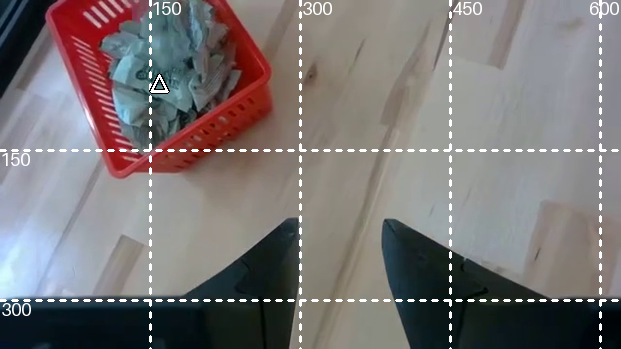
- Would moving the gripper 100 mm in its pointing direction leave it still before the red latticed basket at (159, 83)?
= Yes.
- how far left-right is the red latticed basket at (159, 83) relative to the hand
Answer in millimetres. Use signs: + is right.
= -117
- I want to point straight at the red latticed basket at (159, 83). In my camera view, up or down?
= up
